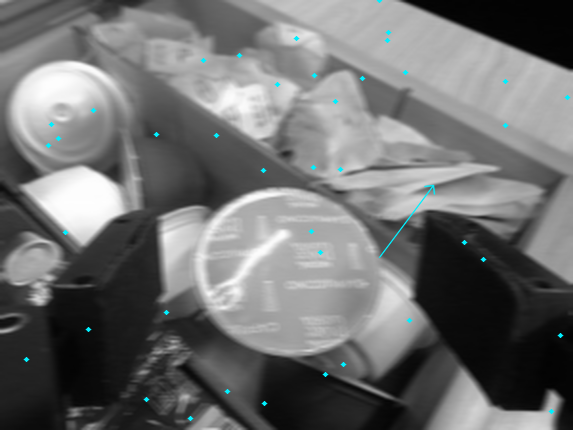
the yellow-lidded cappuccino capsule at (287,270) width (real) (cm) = 5.2
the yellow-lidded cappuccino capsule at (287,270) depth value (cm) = 11.5
